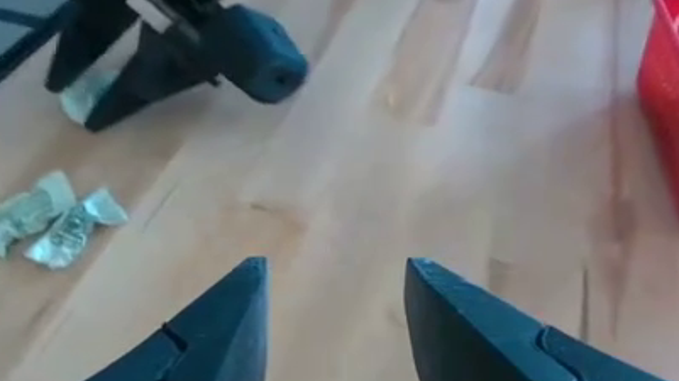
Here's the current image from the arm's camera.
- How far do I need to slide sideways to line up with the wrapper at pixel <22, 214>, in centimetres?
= left by 14.7
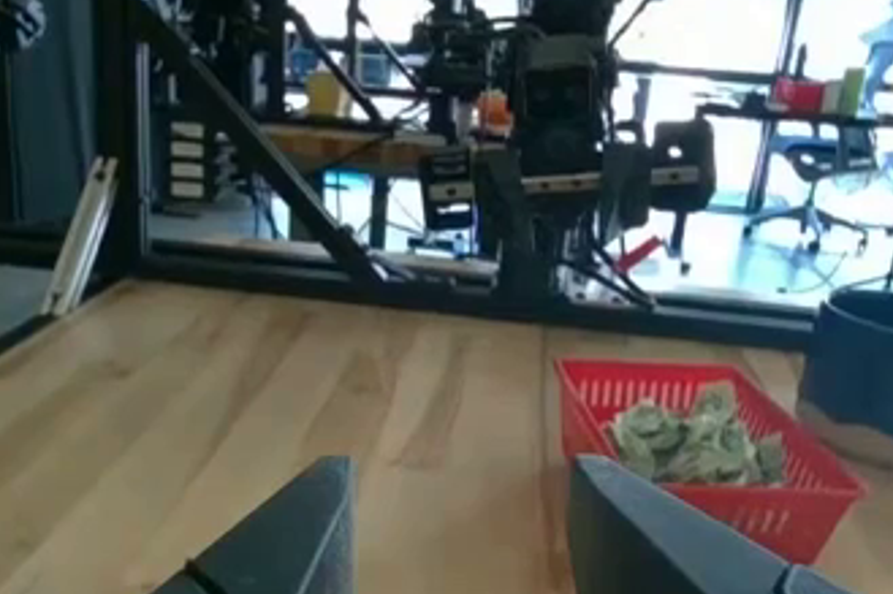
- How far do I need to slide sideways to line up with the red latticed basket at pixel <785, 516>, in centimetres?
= right by 15.8
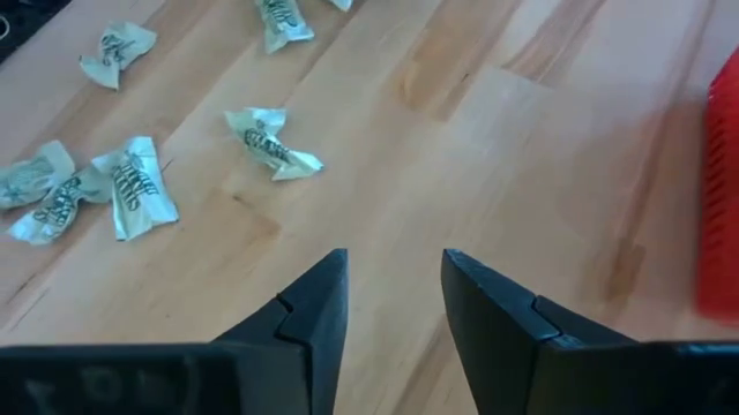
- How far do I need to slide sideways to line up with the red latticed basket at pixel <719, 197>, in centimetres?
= right by 14.1
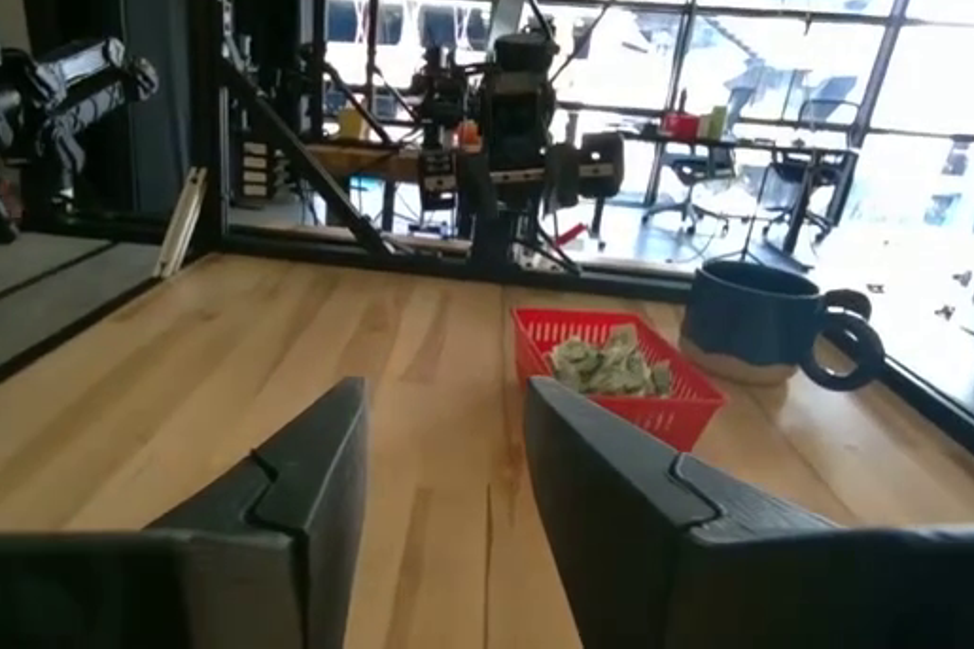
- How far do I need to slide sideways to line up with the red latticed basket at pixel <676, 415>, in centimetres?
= right by 16.0
